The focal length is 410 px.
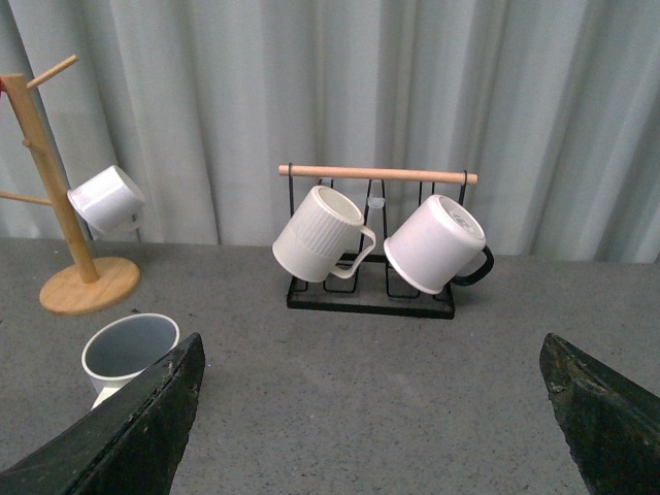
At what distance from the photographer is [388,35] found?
0.537 m

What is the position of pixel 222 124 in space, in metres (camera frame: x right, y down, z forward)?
(-0.161, -0.190, 0.607)

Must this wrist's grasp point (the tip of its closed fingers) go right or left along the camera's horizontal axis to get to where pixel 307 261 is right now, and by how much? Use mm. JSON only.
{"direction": "left", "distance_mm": 35}

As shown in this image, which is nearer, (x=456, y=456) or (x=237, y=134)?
(x=456, y=456)

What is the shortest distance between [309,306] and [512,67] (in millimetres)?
439

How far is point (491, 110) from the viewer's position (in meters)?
0.614

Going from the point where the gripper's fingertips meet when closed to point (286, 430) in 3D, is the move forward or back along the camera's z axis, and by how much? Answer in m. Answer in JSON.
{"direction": "forward", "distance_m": 0.296}

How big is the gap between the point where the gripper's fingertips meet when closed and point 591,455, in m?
0.052

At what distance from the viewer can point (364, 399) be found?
0.429 metres

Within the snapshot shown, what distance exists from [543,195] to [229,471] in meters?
0.588

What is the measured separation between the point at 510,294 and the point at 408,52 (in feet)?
1.226

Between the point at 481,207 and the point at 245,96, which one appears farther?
the point at 481,207

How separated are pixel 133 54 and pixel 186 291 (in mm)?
324

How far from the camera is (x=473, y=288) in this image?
0.602m

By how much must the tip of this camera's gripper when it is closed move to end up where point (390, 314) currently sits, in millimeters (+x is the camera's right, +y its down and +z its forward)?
(71, 59, 446)

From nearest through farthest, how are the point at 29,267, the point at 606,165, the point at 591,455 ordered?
the point at 591,455 < the point at 606,165 < the point at 29,267

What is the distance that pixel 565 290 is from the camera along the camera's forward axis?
601mm

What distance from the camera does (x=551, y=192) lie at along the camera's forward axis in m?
0.669

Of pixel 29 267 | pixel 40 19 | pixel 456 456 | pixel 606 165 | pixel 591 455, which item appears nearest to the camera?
pixel 591 455

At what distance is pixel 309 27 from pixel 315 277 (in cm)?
33.6

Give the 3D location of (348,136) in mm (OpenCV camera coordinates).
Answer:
(26, -174, 615)

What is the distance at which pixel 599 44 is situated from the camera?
0.551m

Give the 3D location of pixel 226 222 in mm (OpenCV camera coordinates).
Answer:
(-176, -51, 695)

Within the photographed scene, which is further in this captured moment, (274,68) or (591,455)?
(274,68)

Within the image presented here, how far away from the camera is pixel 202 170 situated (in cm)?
64.2

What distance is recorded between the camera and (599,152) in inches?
23.77

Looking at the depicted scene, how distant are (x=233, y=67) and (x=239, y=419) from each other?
17.59 inches
